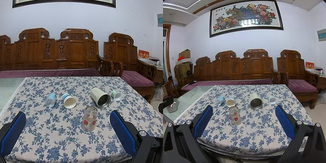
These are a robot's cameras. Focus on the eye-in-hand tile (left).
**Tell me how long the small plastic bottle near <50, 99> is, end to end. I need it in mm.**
90mm

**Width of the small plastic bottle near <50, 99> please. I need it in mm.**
60mm

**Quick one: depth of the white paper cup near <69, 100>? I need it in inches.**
23in

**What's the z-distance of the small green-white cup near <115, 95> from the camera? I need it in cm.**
64cm

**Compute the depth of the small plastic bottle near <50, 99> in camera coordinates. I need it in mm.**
584mm

